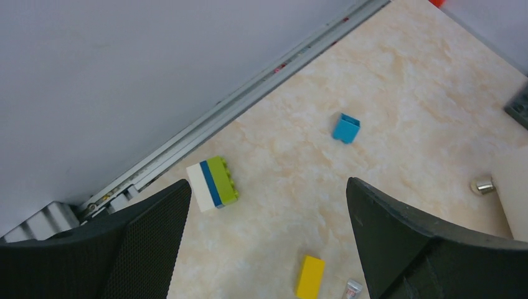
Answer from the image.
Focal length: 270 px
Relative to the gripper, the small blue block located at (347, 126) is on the right.
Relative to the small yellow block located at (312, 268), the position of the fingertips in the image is higher.
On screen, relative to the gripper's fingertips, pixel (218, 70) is higher.
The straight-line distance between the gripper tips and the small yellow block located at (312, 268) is 23.1 cm.
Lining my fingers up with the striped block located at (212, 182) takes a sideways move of 7.4 cm left.
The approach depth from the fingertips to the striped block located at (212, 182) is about 11.5 cm.
